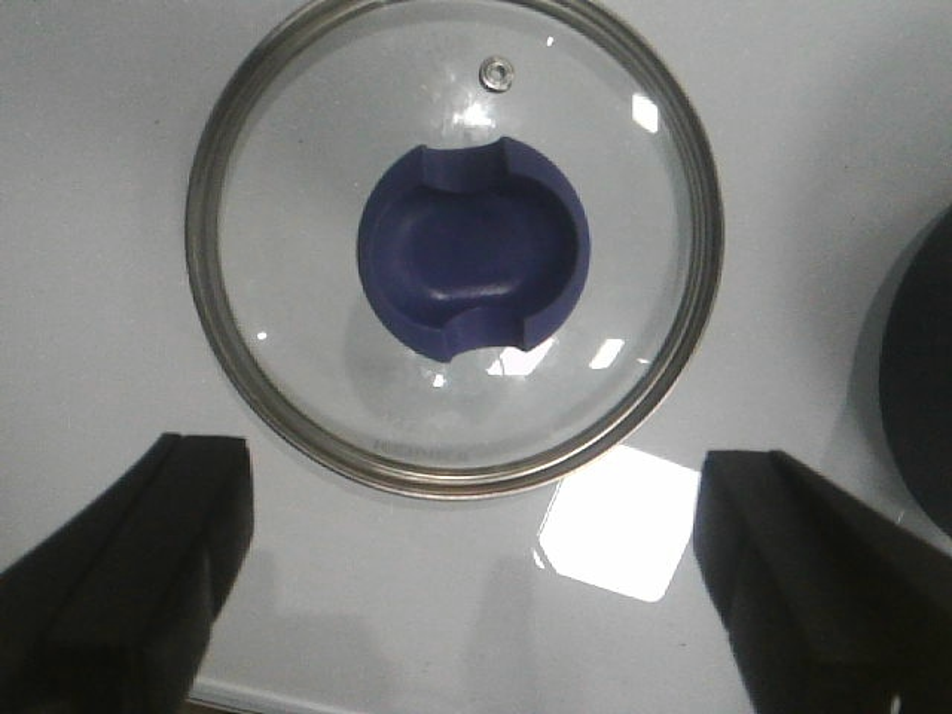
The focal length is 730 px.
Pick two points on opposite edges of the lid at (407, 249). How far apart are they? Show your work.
Real size ≈ 17.5 cm
Edge pixels: (188, 249), (720, 249)
Apparent size = 720 - 188 = 532 px
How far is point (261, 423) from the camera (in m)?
0.25
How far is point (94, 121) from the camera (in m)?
0.23
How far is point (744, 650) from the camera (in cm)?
9.0
